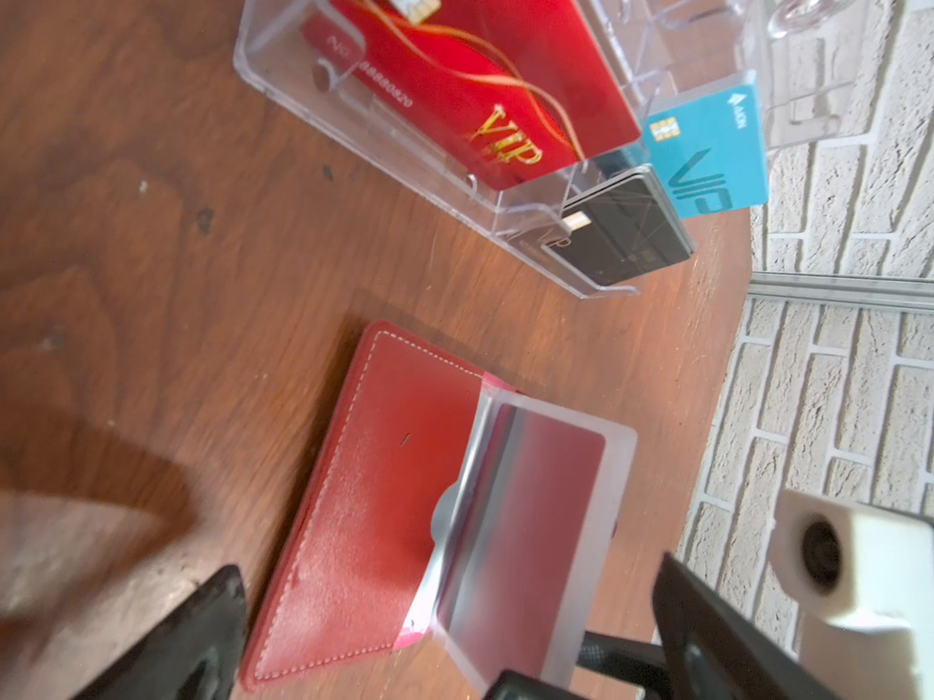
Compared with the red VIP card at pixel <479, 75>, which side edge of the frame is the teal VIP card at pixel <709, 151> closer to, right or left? right
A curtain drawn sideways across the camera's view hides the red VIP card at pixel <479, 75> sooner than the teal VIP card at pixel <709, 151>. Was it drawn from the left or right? left
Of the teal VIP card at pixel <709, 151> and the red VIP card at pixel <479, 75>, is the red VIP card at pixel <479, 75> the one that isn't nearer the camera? no
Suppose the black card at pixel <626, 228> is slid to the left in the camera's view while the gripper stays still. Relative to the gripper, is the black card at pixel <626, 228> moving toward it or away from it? toward it
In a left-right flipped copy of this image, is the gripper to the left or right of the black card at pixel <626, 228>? right
